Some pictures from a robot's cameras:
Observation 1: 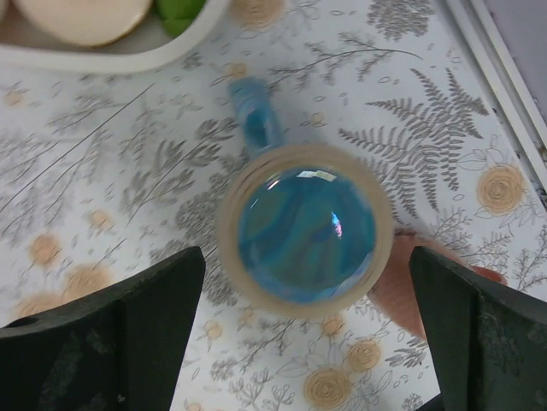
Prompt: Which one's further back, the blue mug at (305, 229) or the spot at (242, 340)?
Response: For the blue mug at (305, 229) versus the spot at (242, 340), the deeper object is the spot at (242, 340).

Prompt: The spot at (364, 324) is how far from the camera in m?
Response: The spot at (364, 324) has a depth from the camera of 0.294 m.

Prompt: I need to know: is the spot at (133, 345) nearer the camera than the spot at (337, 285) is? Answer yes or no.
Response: Yes.

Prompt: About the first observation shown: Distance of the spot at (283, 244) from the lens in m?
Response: The distance between the lens and the spot at (283, 244) is 0.166 m.

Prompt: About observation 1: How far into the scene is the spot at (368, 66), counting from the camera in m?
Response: From the lens, the spot at (368, 66) is about 0.272 m away.

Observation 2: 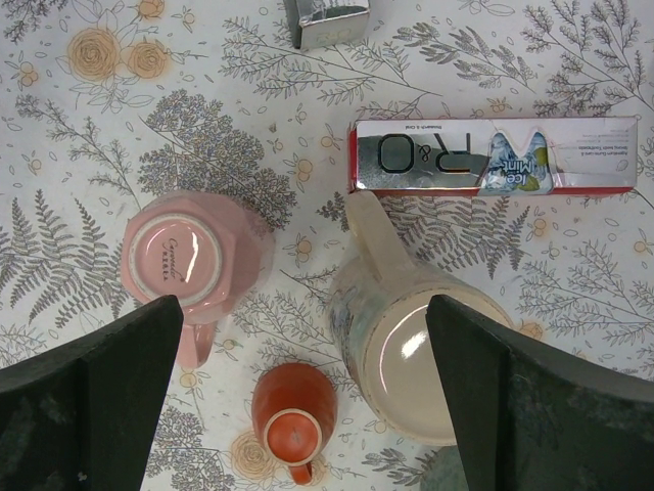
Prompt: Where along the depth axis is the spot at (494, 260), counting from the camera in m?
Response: The spot at (494, 260) appears at a camera distance of 0.339 m.

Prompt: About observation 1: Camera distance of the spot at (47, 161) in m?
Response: The image puts the spot at (47, 161) at a depth of 0.275 m.

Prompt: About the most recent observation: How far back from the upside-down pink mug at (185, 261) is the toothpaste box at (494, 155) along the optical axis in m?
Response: The toothpaste box at (494, 155) is more remote from the camera than the upside-down pink mug at (185, 261) by 0.075 m.

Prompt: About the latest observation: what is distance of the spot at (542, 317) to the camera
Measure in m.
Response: The camera sees the spot at (542, 317) at a depth of 0.342 m.

